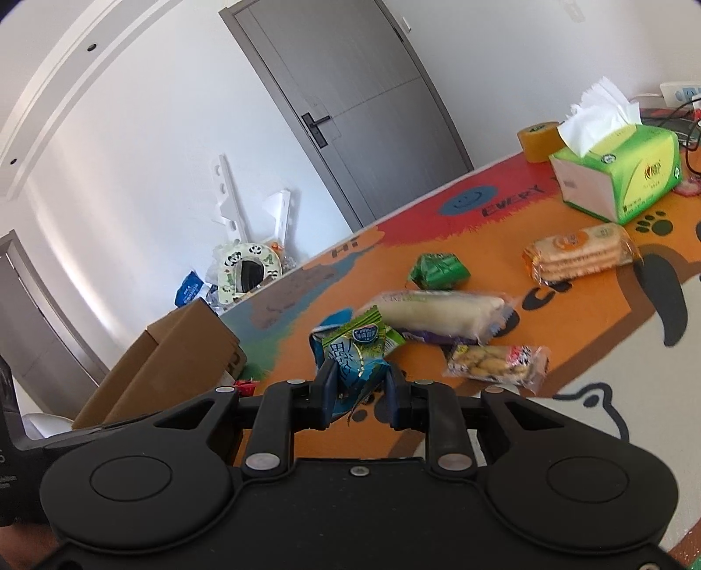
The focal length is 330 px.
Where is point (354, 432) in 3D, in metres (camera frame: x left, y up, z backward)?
(0.004, -0.101, -0.218)

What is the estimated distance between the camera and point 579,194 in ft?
0.872

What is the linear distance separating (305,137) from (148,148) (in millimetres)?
1047

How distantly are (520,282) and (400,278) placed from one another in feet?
0.478

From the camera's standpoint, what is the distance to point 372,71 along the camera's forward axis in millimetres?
1619

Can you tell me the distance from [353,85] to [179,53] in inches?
45.31

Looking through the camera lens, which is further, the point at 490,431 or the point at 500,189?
the point at 500,189

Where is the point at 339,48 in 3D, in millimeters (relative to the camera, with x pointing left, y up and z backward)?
(117, 1415, -1540)

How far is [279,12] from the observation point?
1.394 meters

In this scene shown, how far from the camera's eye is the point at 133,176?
171.1 centimetres

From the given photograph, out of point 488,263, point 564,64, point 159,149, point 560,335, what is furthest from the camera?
point 159,149

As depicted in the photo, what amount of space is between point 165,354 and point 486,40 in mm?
1343

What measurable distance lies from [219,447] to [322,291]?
1.273ft

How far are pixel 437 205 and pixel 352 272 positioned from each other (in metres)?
0.182

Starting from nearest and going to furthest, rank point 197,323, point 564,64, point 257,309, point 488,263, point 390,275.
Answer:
point 488,263, point 197,323, point 390,275, point 257,309, point 564,64

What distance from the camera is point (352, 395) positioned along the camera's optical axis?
0.432ft

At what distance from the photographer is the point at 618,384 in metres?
0.135

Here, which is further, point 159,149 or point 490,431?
point 159,149

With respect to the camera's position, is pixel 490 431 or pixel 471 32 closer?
pixel 490 431

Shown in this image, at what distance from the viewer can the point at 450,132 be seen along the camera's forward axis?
181.0 centimetres

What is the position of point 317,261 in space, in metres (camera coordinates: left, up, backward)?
(0.075, 0.050, -0.583)

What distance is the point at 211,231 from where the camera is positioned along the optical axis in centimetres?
193.6

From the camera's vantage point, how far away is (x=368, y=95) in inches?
66.28
